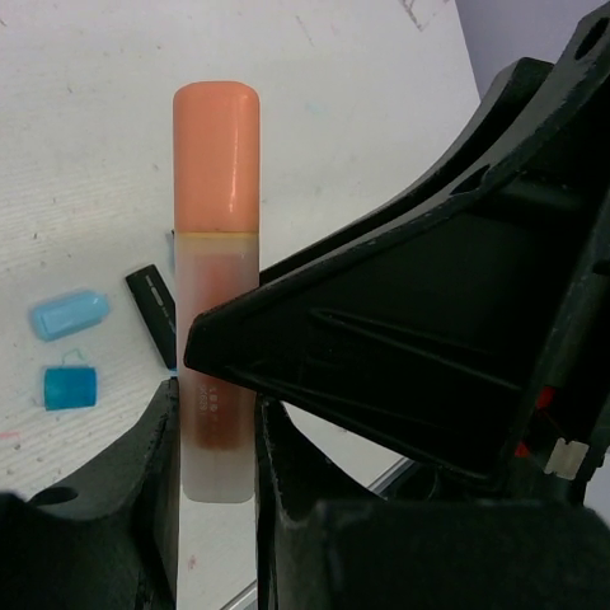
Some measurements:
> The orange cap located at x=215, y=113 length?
0.040m
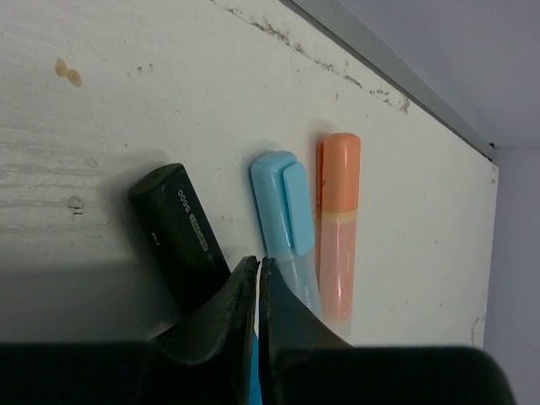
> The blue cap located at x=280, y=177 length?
0.043m
